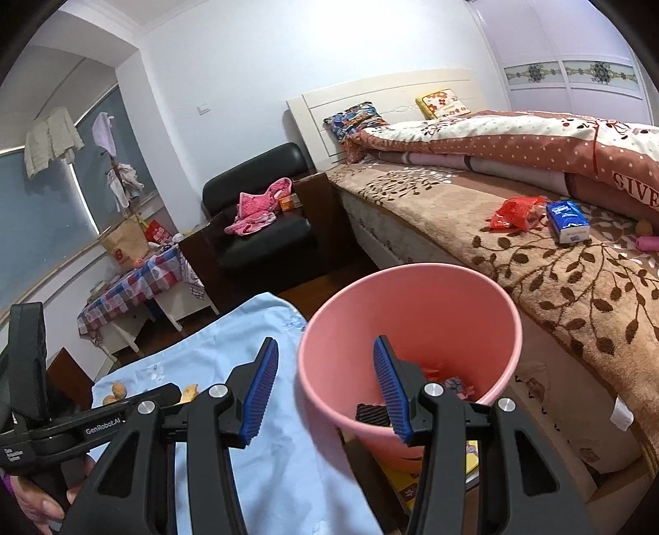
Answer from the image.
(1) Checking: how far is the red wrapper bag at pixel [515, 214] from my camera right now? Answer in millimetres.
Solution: 295 millimetres
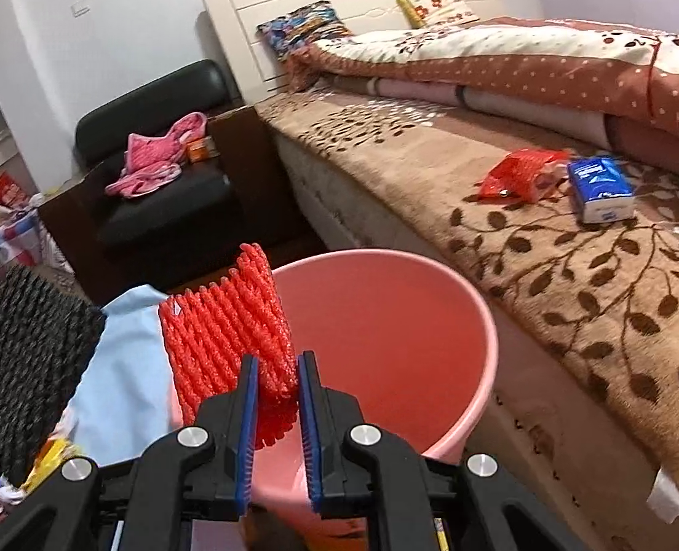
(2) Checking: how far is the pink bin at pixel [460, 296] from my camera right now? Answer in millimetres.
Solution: 262 millimetres
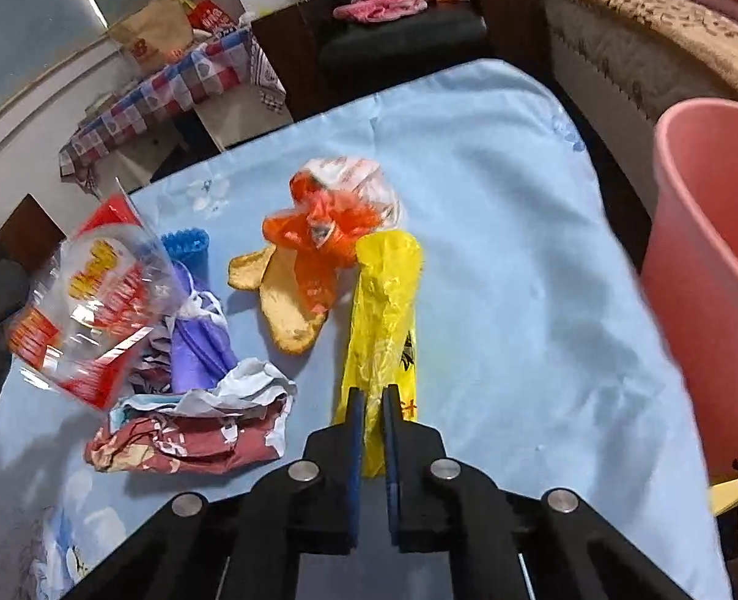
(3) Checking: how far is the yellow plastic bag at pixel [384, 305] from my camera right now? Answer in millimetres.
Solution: 132 millimetres
